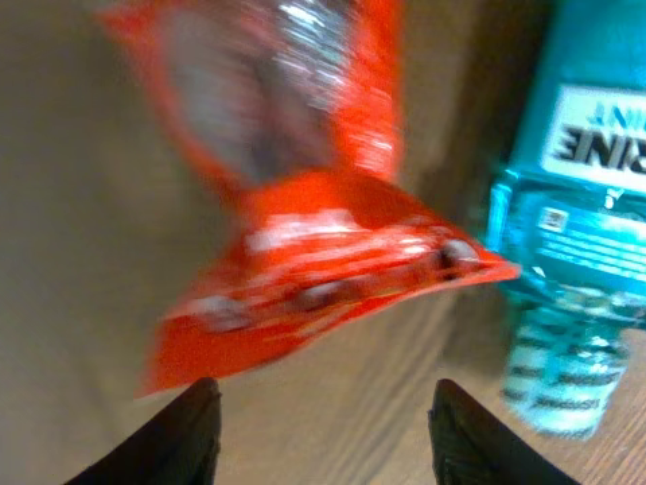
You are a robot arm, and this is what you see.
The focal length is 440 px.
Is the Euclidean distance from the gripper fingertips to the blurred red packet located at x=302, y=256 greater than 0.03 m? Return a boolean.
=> true
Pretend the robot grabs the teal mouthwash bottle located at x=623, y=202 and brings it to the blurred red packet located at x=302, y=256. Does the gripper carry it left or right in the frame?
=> left
